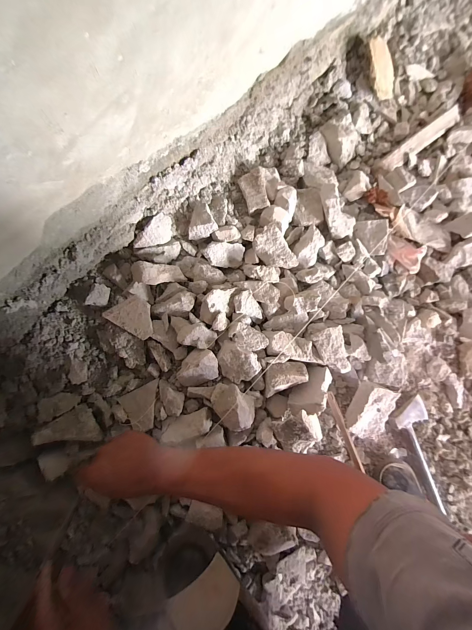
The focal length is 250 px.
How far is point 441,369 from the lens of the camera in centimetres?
56.2

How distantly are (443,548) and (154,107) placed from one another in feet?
1.520

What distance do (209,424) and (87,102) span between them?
46.0 cm

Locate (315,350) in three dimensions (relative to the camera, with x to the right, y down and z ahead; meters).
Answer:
(0.150, 0.067, 0.479)

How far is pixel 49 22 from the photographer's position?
165mm

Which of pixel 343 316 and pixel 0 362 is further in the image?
pixel 343 316

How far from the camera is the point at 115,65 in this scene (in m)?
0.216

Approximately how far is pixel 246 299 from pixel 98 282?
10.43 inches

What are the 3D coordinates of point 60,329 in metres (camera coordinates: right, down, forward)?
(-0.311, 0.026, 0.451)

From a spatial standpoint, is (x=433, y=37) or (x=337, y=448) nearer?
(x=337, y=448)

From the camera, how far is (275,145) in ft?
1.769

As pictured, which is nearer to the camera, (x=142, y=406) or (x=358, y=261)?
(x=142, y=406)

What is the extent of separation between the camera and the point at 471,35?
641 mm

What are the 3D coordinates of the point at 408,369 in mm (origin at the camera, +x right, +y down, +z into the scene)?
(387, 122, 569)

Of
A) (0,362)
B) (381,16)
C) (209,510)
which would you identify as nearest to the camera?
(0,362)

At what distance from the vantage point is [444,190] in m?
0.591

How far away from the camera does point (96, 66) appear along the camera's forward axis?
205mm

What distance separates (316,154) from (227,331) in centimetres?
44.3

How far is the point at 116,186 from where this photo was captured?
332 millimetres

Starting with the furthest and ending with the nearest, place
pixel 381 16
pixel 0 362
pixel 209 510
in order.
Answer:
pixel 381 16
pixel 209 510
pixel 0 362

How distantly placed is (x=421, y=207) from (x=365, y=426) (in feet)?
1.623

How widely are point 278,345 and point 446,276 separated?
0.433 m

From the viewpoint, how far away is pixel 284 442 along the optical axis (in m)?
0.469
